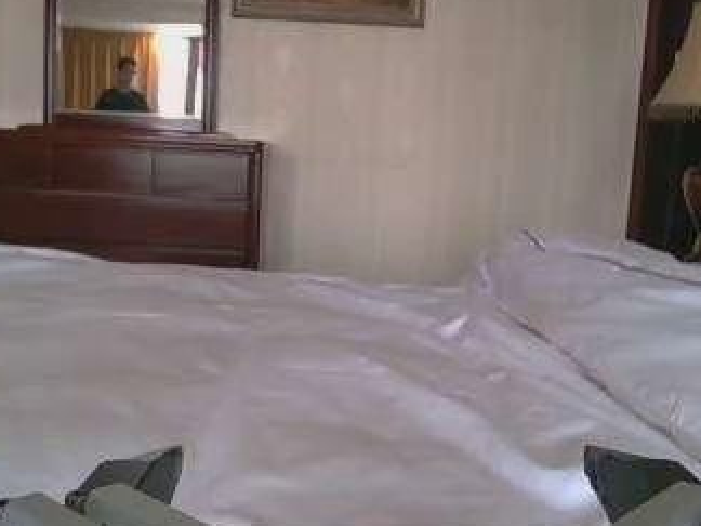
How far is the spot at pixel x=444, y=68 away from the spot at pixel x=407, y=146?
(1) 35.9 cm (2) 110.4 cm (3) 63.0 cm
(1)
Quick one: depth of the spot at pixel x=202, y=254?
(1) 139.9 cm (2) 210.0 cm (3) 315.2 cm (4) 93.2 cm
(3)
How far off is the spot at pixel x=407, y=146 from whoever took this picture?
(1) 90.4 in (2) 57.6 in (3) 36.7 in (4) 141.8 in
(4)
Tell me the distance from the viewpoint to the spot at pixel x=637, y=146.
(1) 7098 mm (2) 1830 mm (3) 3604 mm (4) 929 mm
(3)
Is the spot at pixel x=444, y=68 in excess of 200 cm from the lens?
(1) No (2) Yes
(2)
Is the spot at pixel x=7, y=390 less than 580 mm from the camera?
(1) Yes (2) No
(2)
